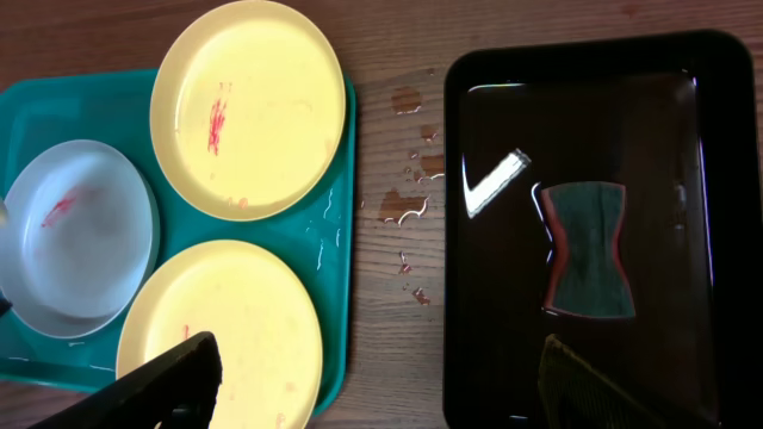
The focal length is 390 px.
> From the small plate seen at (x=80, y=231), which vertical direction in the image leads to the back yellow-green plate seen at (x=247, y=99)? Say up or down.
Up.
> In terms of horizontal position, is the back yellow-green plate seen at (x=247, y=99) to the right of the gripper? Answer yes or no.
No.
> Would a person carrying the back yellow-green plate seen at (x=247, y=99) over to the small plate seen at (x=80, y=231) have to move it toward the right or the left side of the photo?
Left.
